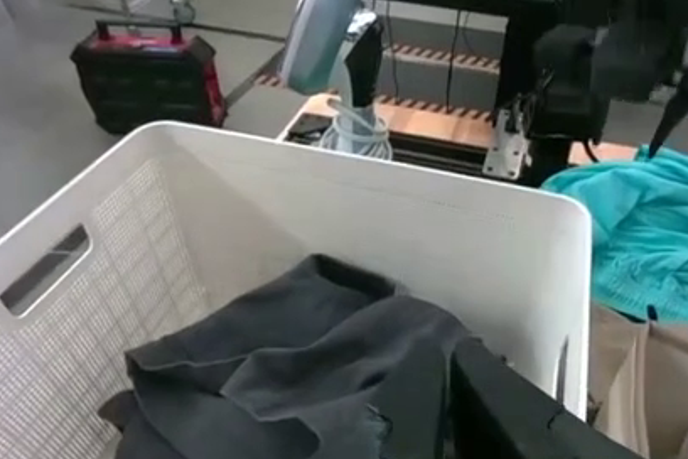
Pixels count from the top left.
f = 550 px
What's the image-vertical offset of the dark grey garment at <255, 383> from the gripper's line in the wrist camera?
Down 131 mm

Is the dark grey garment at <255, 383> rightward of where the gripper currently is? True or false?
False

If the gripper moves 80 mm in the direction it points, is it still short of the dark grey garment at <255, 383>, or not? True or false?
True

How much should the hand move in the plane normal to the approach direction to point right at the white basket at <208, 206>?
Left 183 mm; down 63 mm

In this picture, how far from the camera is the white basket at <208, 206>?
495 mm

